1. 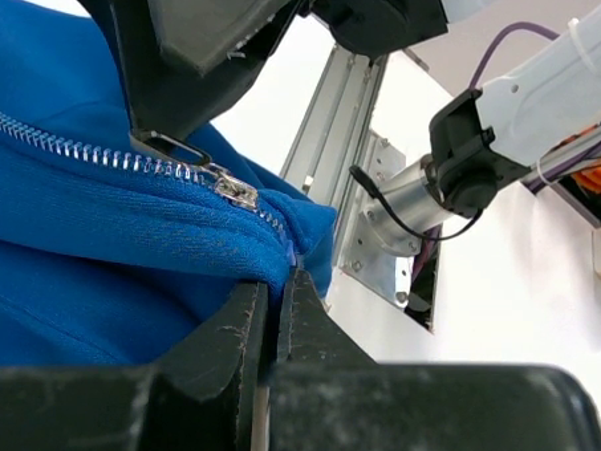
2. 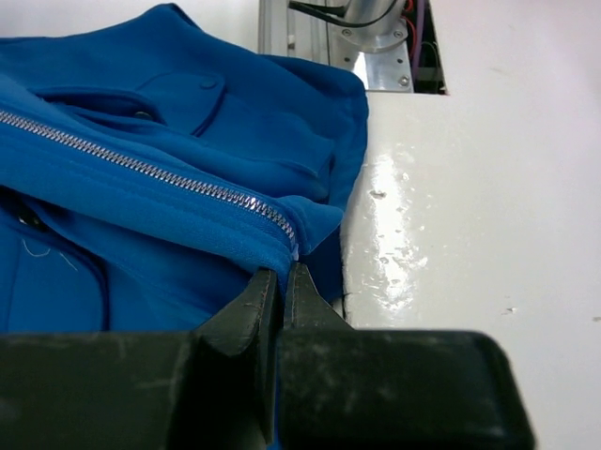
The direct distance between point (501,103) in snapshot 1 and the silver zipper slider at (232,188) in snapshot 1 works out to 32.6 centimeters.
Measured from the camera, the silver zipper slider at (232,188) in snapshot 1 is 13.5 centimeters away.
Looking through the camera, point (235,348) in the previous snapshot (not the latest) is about 8.9 centimeters away.
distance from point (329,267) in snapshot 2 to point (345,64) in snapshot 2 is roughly 23.1 centimeters
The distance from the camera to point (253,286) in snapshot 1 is 12.7 centimeters.
